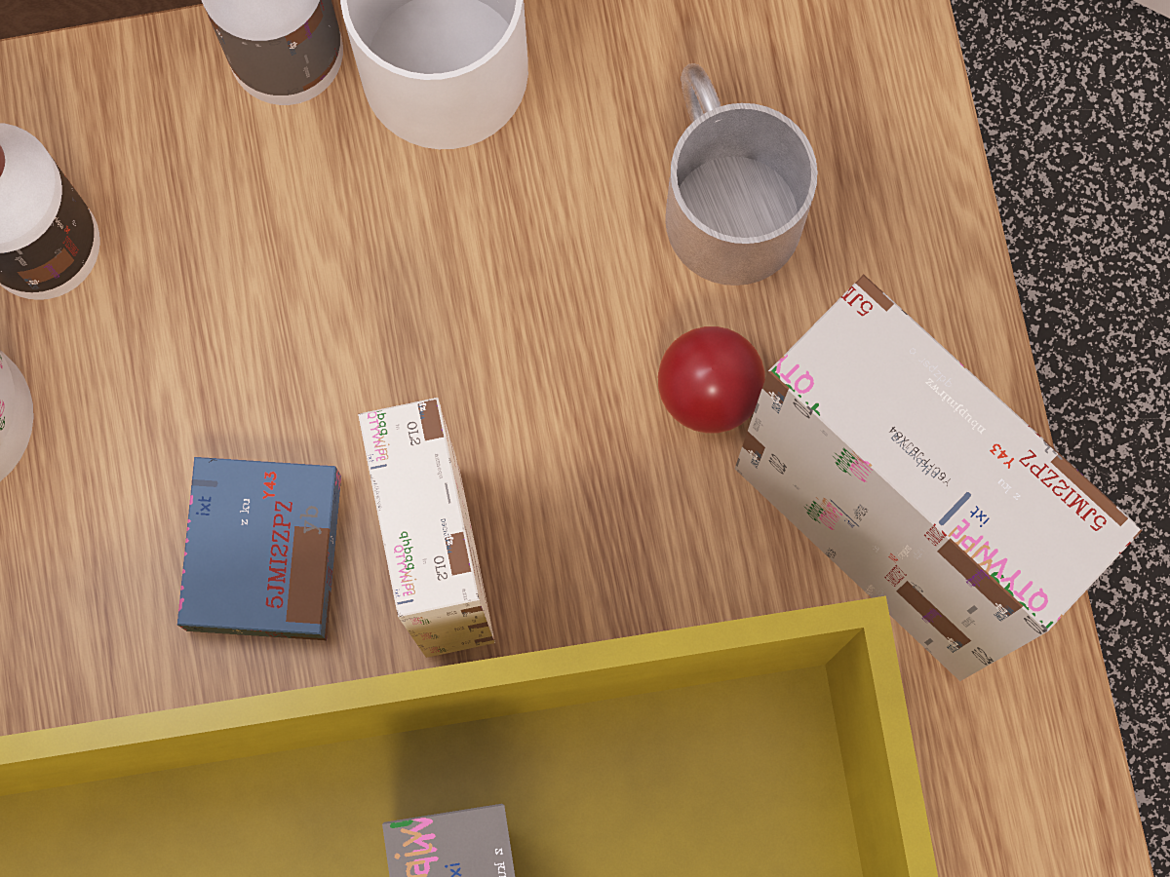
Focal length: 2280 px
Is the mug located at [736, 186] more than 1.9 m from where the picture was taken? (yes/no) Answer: No
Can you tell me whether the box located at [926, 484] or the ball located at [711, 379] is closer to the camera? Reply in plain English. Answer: The box is closer.
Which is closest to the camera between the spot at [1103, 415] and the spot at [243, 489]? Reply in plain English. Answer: It looks like the spot at [243, 489] is nearer.
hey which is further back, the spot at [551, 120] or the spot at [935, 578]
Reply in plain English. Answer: The more distant is the spot at [551, 120].
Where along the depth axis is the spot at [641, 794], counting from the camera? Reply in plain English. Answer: Approximately 1.153 m.
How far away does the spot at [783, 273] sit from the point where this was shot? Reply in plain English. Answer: It's 1.210 m away.
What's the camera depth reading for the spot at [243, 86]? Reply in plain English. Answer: Roughly 1.225 m from the viewpoint.
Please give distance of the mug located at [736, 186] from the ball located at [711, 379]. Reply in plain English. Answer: About 0.128 m, straight-line.
